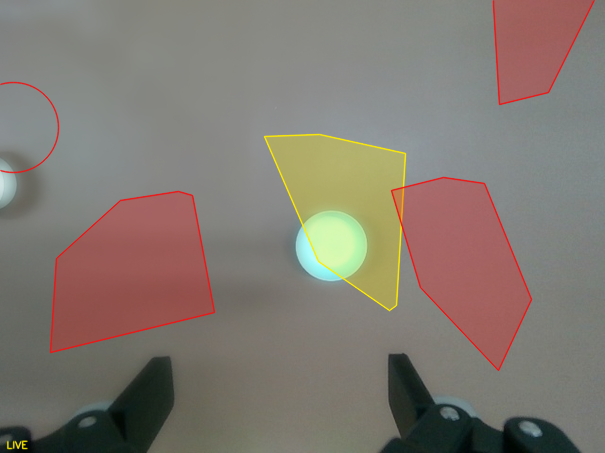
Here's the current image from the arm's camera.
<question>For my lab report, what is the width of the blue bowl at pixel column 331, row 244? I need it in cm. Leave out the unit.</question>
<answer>12.4</answer>
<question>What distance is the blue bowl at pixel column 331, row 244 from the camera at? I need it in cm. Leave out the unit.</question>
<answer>65.7</answer>
